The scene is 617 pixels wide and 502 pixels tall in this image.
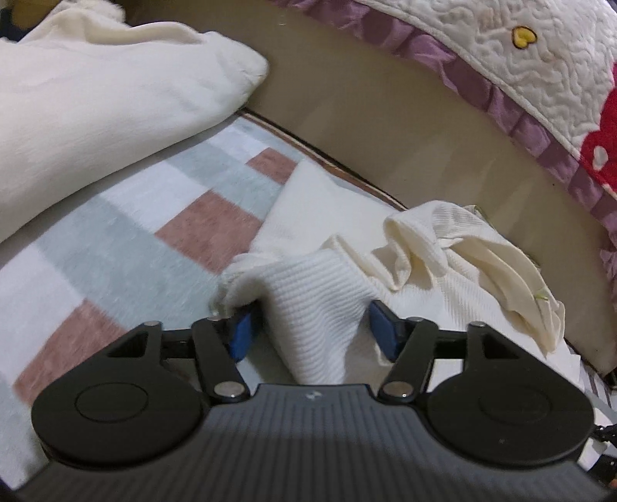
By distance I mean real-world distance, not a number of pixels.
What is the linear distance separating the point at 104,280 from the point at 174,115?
6.01 inches

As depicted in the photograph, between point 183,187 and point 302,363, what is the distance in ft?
0.537

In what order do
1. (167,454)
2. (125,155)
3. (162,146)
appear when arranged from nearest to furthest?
(167,454)
(125,155)
(162,146)

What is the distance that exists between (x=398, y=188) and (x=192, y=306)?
0.323 metres

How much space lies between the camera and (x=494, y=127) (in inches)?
11.83

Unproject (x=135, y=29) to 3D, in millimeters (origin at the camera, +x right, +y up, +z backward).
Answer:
(-208, 246, -218)

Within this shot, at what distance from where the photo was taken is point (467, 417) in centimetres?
4.8

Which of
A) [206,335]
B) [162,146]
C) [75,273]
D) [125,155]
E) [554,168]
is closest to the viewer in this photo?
[206,335]

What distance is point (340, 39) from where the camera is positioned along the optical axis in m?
0.299

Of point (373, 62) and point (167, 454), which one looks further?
point (373, 62)

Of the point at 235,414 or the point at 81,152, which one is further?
the point at 81,152

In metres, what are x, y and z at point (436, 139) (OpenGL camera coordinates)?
(0.162, 0.131, -0.337)

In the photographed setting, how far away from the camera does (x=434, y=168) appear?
357 millimetres

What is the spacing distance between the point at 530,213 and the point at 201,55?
483 mm

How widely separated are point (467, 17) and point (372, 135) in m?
0.211

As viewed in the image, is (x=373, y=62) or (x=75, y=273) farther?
(x=373, y=62)

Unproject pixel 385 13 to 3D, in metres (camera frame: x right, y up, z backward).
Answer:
(0.085, 0.268, -0.254)

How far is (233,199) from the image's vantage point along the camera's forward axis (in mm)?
227

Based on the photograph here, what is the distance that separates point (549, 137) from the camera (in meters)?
0.268

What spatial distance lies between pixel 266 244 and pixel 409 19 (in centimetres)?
30.3

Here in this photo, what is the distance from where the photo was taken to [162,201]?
187mm

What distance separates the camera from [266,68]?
33.2 cm

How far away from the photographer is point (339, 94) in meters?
0.343
